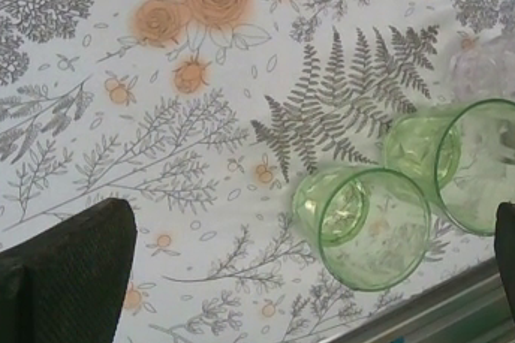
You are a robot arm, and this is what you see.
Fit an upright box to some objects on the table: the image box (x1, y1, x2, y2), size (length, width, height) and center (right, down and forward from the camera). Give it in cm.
1. clear drinking glass: [293, 166, 430, 291]; [7.6, 7.2, 7.9]; [6.0, 3.0, 37.9] cm

